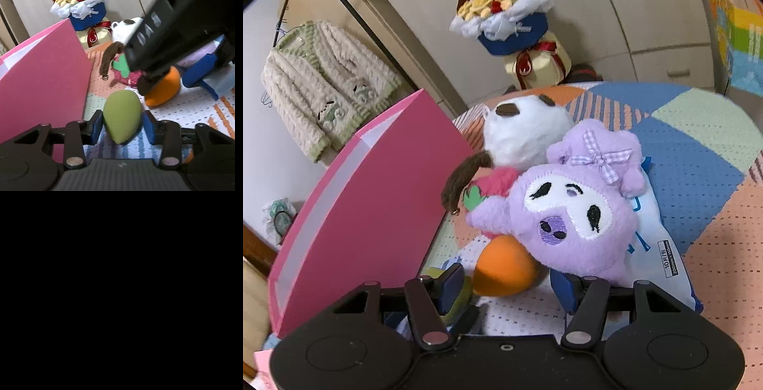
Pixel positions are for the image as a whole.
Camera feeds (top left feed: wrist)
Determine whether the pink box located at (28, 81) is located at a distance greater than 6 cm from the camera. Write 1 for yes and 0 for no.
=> 1
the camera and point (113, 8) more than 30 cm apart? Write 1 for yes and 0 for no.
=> 1
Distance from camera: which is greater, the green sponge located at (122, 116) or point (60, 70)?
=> point (60, 70)
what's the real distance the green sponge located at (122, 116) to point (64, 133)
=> 6.0 cm
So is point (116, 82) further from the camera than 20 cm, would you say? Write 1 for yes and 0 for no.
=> 1
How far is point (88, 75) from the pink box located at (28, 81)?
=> 16.2 cm
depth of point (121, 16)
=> 87.2 cm
